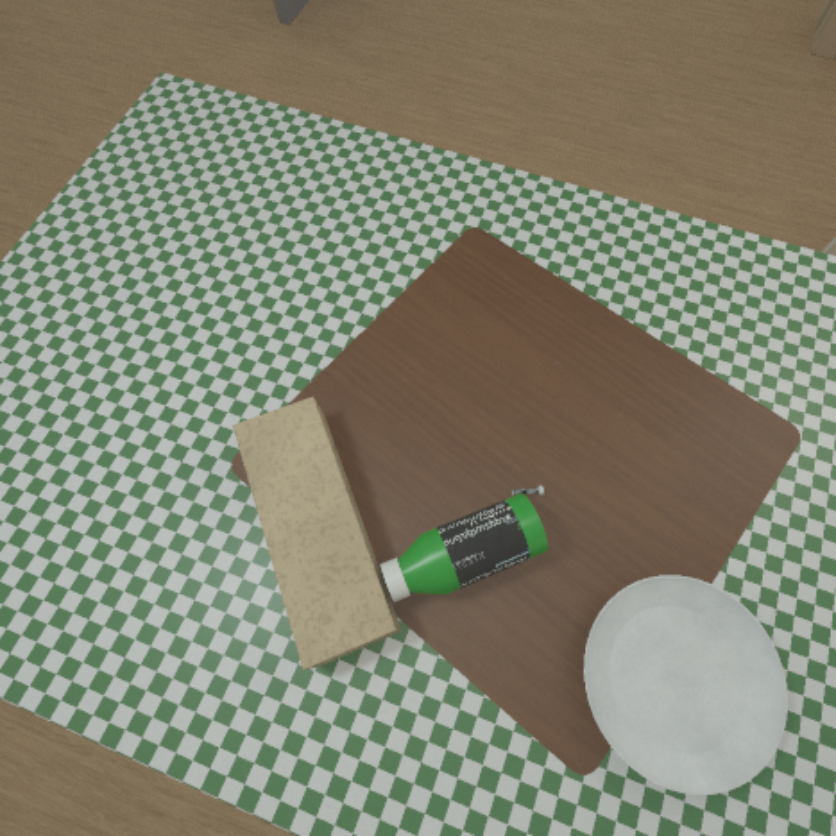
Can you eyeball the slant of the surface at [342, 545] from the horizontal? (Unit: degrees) 0
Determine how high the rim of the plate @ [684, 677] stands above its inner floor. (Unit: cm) 1.2
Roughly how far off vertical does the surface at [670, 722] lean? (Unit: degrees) 90
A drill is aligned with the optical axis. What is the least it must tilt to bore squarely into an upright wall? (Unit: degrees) 65
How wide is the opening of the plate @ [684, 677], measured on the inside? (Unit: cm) 14.3
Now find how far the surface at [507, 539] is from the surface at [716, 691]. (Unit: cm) 19.3
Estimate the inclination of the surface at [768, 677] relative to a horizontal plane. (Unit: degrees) 30
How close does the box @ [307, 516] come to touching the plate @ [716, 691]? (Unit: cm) 13.7
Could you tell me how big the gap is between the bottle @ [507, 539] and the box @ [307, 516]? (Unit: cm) 0.4
